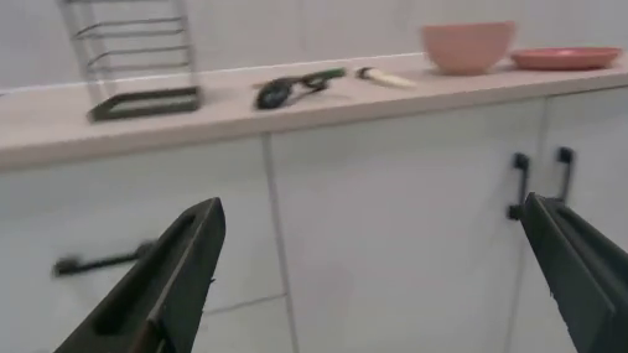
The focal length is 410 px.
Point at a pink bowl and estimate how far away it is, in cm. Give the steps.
Position in the image: (466, 47)
Edge pixels: (426, 51), (507, 47)
Span in pixels = sqrt((507 - 426)**2 + (51 - 47)**2) = 81 px
Physical span ~ 12.3 cm
Distance = focal length * physical span / span in pixels = 410 * 12.3 / 81 = 62.3 cm
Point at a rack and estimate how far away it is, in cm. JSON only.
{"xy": [161, 32], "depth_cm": 88.2}
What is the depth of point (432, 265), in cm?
62.0
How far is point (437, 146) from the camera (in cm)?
53.7
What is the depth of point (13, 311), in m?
0.45
